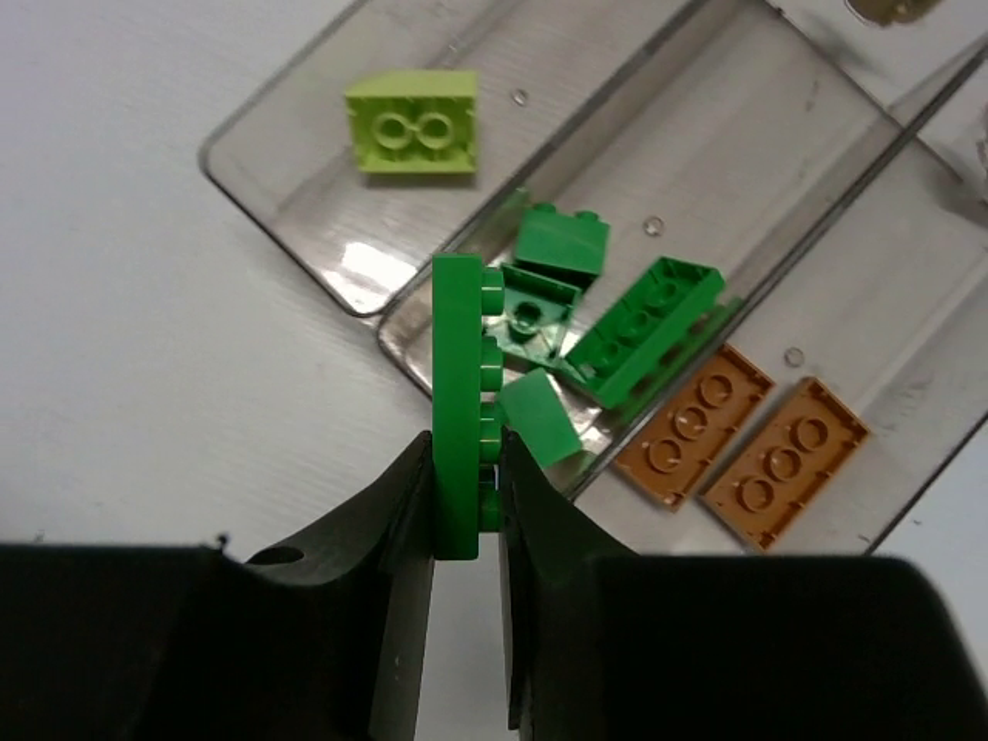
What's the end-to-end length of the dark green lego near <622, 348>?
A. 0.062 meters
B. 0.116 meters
A
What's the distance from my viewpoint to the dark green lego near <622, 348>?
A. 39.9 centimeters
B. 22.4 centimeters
B
